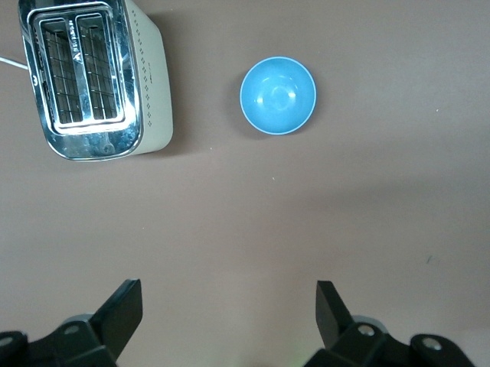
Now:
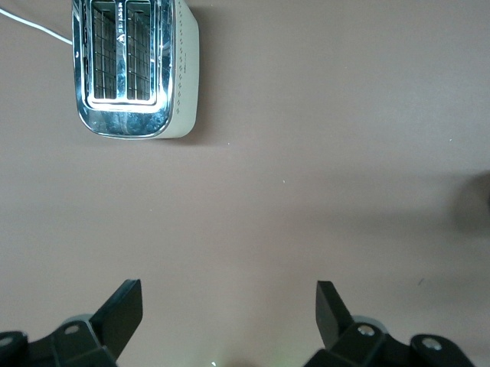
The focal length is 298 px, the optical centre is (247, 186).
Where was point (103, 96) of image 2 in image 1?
[71, 120]
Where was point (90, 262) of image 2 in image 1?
[90, 290]
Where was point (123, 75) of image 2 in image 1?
[86, 95]
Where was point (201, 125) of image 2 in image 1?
[180, 134]
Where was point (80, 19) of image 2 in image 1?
[31, 43]
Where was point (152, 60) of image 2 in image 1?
[113, 75]
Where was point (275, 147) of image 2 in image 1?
[258, 144]
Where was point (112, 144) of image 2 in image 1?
[91, 167]
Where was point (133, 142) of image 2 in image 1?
[114, 162]
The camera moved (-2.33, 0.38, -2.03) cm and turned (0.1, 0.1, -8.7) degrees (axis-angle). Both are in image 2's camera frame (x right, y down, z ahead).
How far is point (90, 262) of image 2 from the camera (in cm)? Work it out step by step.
In image 1: (90, 290)
Lens distortion: small
Corrected for the turn = (90, 290) rotated by (-0.1, -0.1, 8.7) degrees = (75, 266)
Disparity in x = 75 - 90 = -15 px
Pixels from centre = 75 - 247 = -172 px
Depth = (focal length × move right - pixels from centre × move ahead) / disparity = (298 × (-2.33) - (-172) × (-2.03)) / (-15) = (-694.34 - 349.16) / (-15) = -1043.5 / (-15) = 69.6 cm
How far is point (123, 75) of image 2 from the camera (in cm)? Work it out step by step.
In image 1: (86, 95)
Lens distortion: small
Corrected for the turn = (86, 95) rotated by (-0.1, -0.1, 8.7) degrees = (101, 72)
Disparity in x = 101 - 123 = -22 px
Pixels from centre = 101 - 247 = -146 px
Depth = (focal length × move right - pixels from centre × move ahead) / disparity = (298 × (-2.33) - (-146) × (-2.03)) / (-22) = (-694.34 - 296.38) / (-22) = -990.72 / (-22) = 45.0 cm
